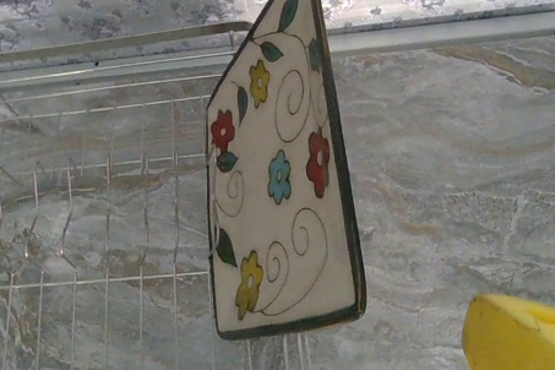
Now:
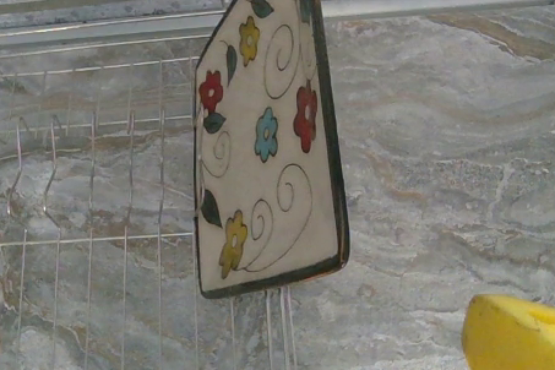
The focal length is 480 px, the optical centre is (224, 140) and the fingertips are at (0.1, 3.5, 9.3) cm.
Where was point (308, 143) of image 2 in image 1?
[321, 188]
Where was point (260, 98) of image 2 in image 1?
[272, 140]
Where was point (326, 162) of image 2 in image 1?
[340, 208]
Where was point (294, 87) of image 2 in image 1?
[306, 132]
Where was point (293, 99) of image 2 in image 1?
[305, 144]
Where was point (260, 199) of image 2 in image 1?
[275, 241]
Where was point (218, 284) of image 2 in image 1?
[235, 325]
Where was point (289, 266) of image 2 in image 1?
[307, 312]
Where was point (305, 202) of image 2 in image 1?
[320, 247]
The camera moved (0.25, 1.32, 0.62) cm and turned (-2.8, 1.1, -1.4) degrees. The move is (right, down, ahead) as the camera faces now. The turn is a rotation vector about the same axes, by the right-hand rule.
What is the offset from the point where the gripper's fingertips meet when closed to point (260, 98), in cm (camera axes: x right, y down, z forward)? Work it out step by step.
In image 1: (272, 140)
Lens distortion: small
Corrected for the turn = (272, 140) rotated by (2.8, -1.1, 1.4) degrees = (263, 118)
Parallax in y = 118 - 98 = 20 px
Pixels from centre = 118 - 140 = -22 px
Depth = (focal length × move down - pixels from centre × move ahead) / parallax = (480 × 1.32 - (-22) × 0.62) / 20 = (633.6 - (-13.64)) / 20 = 647.24 / 20 = 32.4 cm
Right of the camera = (x - centre x) × depth / focal length = (260 - 224) × 32.4 / 480 = 2.4 cm
Down from the camera = (y - centre y) × depth / focal length = (98 - 140) × 32.4 / 480 = -2.8 cm
From the fingertips = (right, down, depth) - fingertips = (2.4, -2.8, 32.4) - (0.1, 3.5, 9.3) = (2.3, -6.3, 23.1) cm
Would closing now pinch that exact spot? no
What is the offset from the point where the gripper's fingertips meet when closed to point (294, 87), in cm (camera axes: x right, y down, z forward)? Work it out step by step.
In image 1: (306, 132)
Lens distortion: small
Corrected for the turn = (306, 132) rotated by (2.8, -1.1, 1.4) degrees = (297, 110)
Parallax in y = 110 - 87 = 23 px
Pixels from centre = 110 - 140 = -30 px
Depth = (focal length × move down - pixels from centre × move ahead) / parallax = (480 × 1.32 - (-30) × 0.62) / 23 = (633.6 - (-18.6)) / 23 = 652.2 / 23 = 28.4 cm
Right of the camera = (x - centre x) × depth / focal length = (294 - 224) × 28.4 / 480 = 4.1 cm
Down from the camera = (y - centre y) × depth / focal length = (87 - 140) × 28.4 / 480 = -3.1 cm
From the fingertips = (right, down, depth) - fingertips = (4.1, -3.1, 28.4) - (0.1, 3.5, 9.3) = (4.0, -6.6, 19.1) cm
Would closing now pinch that exact spot? no
